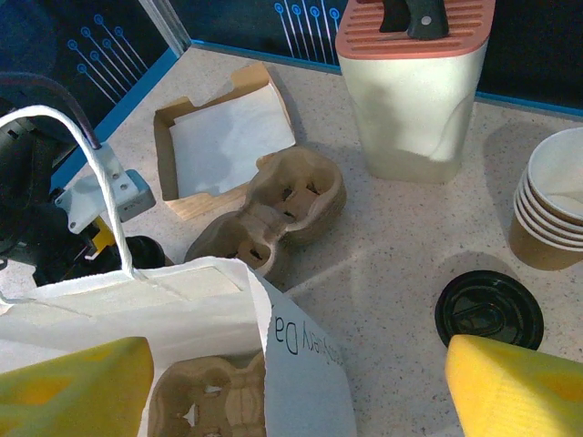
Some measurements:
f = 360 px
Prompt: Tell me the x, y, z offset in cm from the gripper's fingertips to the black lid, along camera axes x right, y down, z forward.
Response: 18.9, 4.5, 25.7

